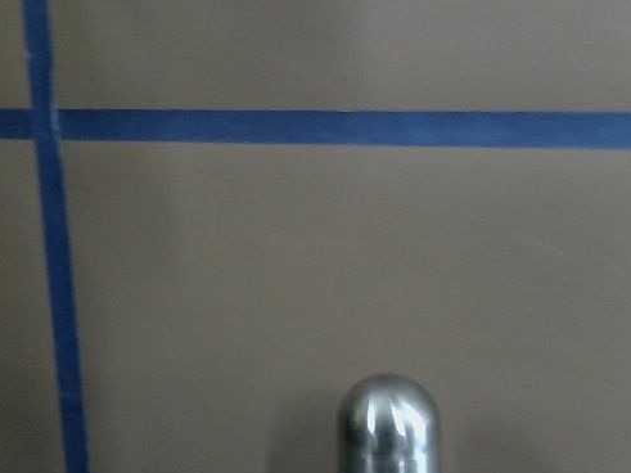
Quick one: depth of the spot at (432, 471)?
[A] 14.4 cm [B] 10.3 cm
[A]

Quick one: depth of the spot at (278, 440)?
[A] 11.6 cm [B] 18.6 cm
[B]

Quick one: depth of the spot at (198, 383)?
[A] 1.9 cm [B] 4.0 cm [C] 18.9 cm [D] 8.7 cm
[C]

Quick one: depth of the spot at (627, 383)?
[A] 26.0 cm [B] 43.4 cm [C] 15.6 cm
[C]

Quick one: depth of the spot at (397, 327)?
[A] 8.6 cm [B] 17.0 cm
[B]

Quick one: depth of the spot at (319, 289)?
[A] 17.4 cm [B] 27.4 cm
[A]

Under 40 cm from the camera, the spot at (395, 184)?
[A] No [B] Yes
[B]

